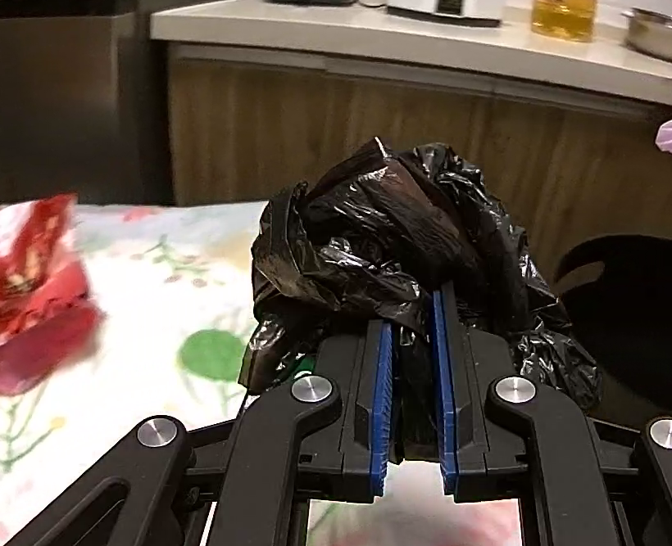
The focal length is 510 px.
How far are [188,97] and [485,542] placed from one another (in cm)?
89.8

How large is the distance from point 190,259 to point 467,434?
41.2cm

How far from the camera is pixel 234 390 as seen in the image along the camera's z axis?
32.0cm

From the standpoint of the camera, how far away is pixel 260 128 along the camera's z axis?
90.3 cm

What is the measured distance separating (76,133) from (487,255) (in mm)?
943

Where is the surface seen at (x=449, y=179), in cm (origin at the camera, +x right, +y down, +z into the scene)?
(2.9, -2.4, 12.4)

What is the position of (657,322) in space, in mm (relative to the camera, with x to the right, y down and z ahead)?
(289, 58, 390)

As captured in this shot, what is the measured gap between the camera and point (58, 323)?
0.981ft

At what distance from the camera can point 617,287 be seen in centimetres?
39.1

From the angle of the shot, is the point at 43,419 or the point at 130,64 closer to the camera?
the point at 43,419

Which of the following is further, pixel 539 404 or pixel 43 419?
pixel 43 419

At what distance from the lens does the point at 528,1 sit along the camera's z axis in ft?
3.64

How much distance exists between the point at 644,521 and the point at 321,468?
0.05 m

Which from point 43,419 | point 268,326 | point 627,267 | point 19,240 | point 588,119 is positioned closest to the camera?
point 268,326

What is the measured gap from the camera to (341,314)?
0.11m

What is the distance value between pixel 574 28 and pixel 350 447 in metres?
1.17

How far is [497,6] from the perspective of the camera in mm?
937

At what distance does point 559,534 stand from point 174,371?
1.003 feet

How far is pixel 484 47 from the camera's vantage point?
72.1 cm

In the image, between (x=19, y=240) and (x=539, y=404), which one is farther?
(x=19, y=240)

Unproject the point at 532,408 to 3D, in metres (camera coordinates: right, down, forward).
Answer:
(0.030, 0.022, 0.073)

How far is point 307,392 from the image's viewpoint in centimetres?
8.2

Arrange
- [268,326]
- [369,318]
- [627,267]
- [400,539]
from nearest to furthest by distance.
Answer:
[369,318], [268,326], [400,539], [627,267]
